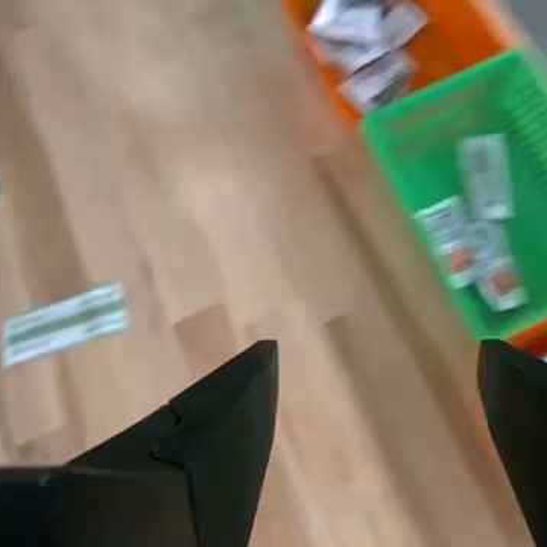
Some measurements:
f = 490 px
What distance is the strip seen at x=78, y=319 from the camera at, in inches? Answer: The camera is 13.2 in from the strip seen at x=78, y=319.
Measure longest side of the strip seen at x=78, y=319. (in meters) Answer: 0.090 m, roughly.
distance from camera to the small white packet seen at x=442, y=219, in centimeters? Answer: It's roughly 32.6 cm from the lens.
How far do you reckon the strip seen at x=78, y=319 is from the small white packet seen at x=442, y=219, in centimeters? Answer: It's about 25.7 cm.
